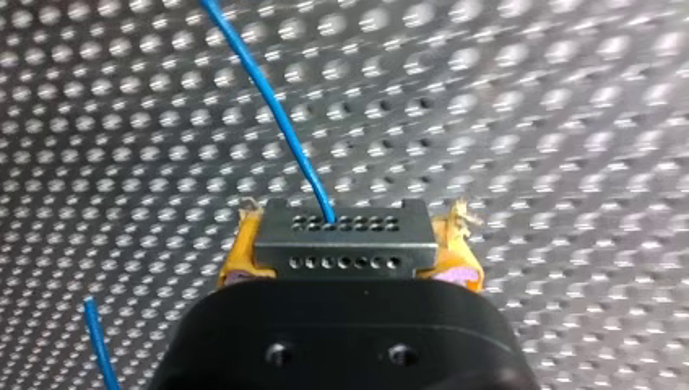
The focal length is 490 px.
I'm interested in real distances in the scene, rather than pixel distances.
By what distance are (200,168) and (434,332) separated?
9.16 inches

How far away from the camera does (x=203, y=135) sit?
0.896 ft

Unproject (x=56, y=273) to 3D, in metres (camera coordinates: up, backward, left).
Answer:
(-0.054, -0.365, 0.214)

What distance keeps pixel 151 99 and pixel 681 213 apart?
0.27 meters

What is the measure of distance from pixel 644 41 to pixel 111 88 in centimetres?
26.5

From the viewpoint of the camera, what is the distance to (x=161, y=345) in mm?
364

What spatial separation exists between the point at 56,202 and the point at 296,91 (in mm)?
197

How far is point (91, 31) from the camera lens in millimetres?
263

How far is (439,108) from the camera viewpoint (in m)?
0.23

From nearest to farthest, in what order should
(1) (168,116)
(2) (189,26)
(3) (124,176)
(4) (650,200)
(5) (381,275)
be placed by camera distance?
(5) (381,275), (4) (650,200), (2) (189,26), (1) (168,116), (3) (124,176)

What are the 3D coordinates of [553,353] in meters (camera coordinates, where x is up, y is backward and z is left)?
(-0.085, -0.274, -0.118)

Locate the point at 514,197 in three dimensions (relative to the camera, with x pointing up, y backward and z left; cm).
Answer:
(0.2, -23.9, -8.4)

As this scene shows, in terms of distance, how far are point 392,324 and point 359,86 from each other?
0.574 feet

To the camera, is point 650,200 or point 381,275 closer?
point 381,275

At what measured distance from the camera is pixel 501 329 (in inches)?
3.16

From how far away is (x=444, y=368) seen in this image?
0.230 feet

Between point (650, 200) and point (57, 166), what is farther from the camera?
point (57, 166)

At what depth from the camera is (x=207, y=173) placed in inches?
11.19

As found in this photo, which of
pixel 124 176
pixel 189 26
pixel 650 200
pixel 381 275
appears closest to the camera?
pixel 381 275

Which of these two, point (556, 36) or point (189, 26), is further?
point (189, 26)

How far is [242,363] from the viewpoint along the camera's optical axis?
0.07 meters

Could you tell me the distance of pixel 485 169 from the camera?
0.24m

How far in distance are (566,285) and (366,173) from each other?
119 mm
